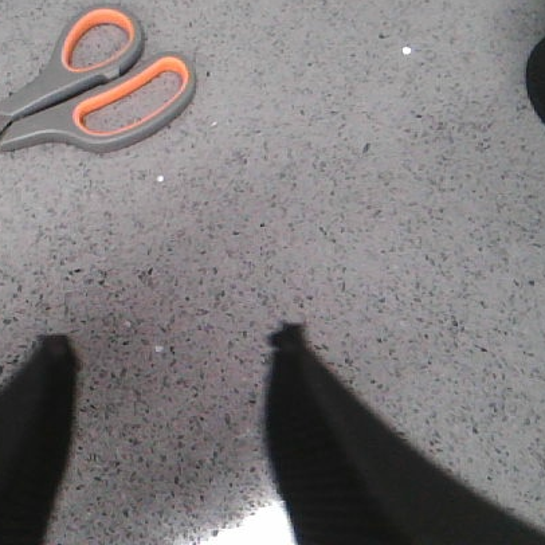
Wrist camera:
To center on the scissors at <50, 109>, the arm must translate left.
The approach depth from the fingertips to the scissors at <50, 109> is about 0.224 metres.
